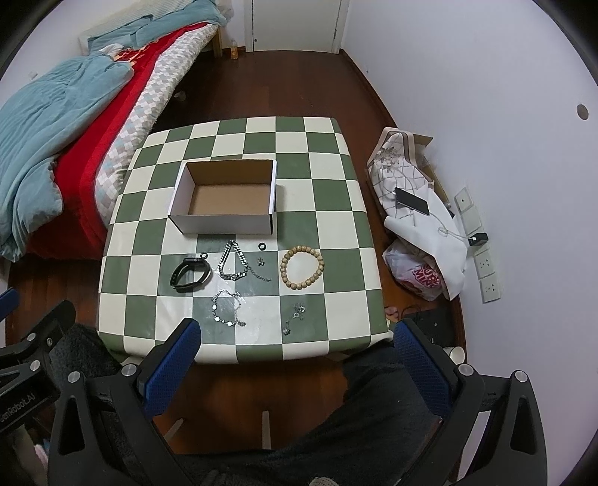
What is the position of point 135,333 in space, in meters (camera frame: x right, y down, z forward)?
(-0.301, 0.147, 0.330)

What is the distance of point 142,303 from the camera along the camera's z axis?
1.156 feet

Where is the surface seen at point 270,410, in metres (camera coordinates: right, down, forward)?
(-0.095, 0.552, 0.673)

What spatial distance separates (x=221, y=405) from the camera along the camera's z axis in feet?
2.170

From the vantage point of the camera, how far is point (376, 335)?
37.1 centimetres

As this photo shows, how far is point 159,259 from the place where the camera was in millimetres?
386

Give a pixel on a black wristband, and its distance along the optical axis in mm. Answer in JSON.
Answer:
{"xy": [189, 276], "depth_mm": 381}

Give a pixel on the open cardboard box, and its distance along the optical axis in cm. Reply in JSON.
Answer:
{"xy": [224, 224], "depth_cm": 38.1}

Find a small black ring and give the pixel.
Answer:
[262, 246]

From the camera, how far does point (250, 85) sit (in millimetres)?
1320

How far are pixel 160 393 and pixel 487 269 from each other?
92.9cm

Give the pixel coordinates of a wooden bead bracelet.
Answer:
(302, 266)

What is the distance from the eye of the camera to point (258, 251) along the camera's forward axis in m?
0.408

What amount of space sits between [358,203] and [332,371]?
1.954ft

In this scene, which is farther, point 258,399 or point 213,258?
point 258,399

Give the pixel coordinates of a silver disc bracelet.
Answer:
[228,308]

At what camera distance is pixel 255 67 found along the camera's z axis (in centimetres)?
144.3

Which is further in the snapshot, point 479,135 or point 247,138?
point 479,135

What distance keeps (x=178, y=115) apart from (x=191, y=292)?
1388mm

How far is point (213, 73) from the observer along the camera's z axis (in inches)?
55.02

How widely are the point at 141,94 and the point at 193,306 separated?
833 mm

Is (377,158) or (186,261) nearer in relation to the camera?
(186,261)

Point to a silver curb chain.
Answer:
[233,262]
